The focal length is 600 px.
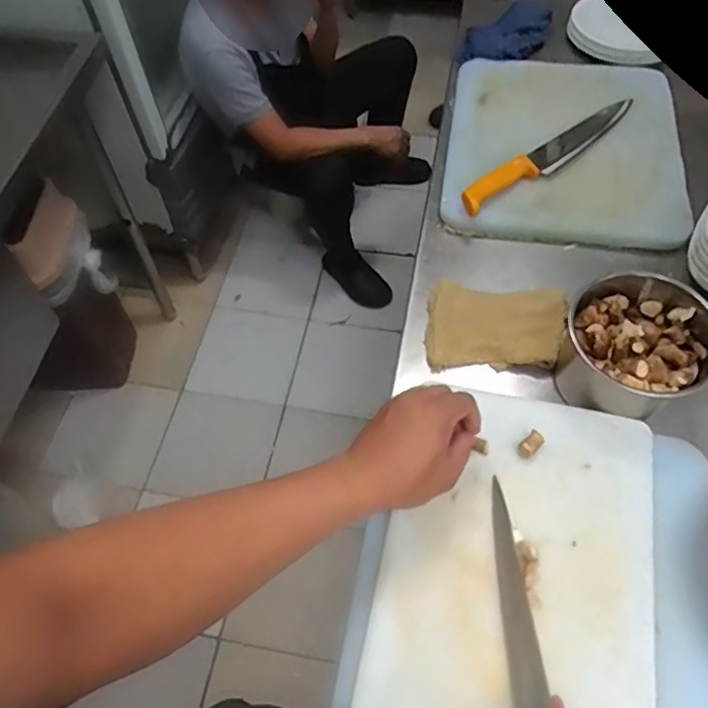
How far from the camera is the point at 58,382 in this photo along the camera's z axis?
1.652 meters

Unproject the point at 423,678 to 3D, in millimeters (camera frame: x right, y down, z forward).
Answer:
(61, 284, 520)

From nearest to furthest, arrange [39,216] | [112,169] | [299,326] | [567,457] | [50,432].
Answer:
1. [567,457]
2. [39,216]
3. [112,169]
4. [50,432]
5. [299,326]

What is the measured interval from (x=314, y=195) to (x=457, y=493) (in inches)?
52.58

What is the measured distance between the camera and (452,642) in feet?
1.746

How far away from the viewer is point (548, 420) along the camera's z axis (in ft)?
2.118

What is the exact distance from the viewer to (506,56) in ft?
3.346

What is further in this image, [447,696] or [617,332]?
[617,332]

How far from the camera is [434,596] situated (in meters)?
0.553

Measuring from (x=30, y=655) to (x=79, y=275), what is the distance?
1183mm

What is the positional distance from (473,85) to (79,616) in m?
0.939

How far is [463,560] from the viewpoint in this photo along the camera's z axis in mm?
569

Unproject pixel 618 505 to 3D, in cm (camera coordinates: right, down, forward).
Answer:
(26.2, 14.9, 58.7)

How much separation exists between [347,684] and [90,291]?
1248 millimetres

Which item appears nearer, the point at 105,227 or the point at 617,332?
the point at 617,332

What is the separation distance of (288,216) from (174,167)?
0.472 m

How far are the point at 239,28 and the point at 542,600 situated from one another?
1331 millimetres

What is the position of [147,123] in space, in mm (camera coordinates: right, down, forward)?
(-485, -541, 1401)

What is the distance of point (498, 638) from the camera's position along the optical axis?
0.529 metres

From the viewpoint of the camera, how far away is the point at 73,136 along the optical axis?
1256 millimetres

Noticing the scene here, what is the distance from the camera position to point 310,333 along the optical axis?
6.040 feet

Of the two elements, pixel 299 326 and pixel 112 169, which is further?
pixel 299 326

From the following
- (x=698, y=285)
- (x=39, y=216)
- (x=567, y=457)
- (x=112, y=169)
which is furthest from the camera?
(x=112, y=169)
